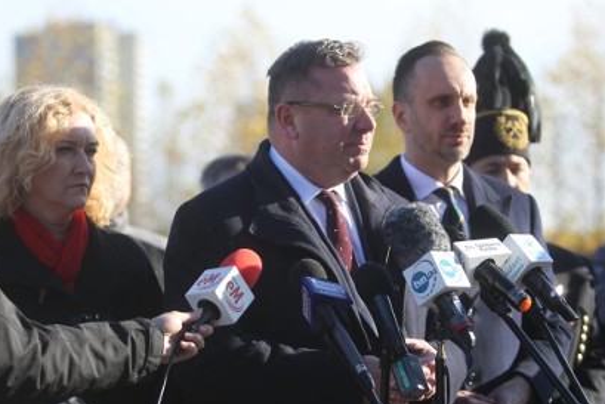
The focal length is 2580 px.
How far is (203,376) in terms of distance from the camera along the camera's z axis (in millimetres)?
10026

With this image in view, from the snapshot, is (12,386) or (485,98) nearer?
(12,386)

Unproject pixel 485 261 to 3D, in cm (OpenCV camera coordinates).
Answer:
(64, 21, 907)

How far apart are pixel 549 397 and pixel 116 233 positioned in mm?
2052

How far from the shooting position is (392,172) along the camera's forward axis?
12.8 metres

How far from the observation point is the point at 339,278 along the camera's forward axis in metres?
10.1

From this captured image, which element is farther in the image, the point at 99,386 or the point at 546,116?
the point at 546,116

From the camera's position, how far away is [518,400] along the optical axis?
36.7 feet

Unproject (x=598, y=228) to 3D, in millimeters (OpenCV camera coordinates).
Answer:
(8537, 768, 74531)

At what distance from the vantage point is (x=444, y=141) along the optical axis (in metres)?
12.5

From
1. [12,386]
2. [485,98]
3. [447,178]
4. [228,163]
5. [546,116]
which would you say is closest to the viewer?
[12,386]

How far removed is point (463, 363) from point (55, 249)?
1774 mm

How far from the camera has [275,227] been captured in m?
10.3

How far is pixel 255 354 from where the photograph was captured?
9872mm

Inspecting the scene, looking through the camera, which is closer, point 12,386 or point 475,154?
point 12,386

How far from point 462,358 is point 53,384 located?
2814 mm

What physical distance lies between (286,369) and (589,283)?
419 cm

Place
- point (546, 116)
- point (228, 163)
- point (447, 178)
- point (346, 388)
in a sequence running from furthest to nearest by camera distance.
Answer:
point (546, 116)
point (228, 163)
point (447, 178)
point (346, 388)

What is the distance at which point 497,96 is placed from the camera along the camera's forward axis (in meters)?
14.8

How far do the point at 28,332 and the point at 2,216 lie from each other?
2705 mm

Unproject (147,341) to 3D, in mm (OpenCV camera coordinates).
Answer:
(-520, 466, 8635)

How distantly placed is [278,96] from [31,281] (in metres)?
1.62

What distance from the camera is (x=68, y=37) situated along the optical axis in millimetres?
79877
